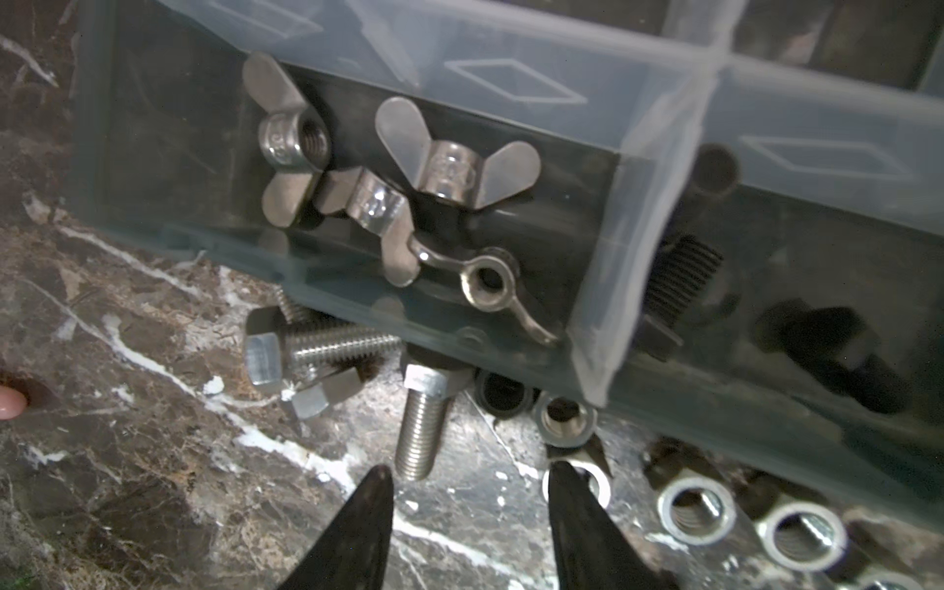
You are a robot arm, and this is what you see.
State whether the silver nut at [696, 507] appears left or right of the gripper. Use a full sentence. To bring the tool in line with the silver nut at [696, 507], nudge it right.
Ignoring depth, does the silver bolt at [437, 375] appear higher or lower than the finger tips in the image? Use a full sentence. The silver bolt at [437, 375] is higher in the image.
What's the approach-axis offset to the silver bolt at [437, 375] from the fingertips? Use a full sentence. Only counting the approach direction, the silver bolt at [437, 375] is forward of the fingertip plane by 2.4 centimeters.
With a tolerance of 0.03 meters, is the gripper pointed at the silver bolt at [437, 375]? yes
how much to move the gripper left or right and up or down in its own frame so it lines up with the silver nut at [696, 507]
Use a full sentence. The in-plane displacement from the gripper axis to the silver nut at [696, 507] amounts to 8.1 centimeters to the right and 2.9 centimeters down.
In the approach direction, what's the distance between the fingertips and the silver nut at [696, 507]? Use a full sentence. In the pointing direction, the distance still to close between the jaws and the silver nut at [696, 507] is 1.1 centimeters.
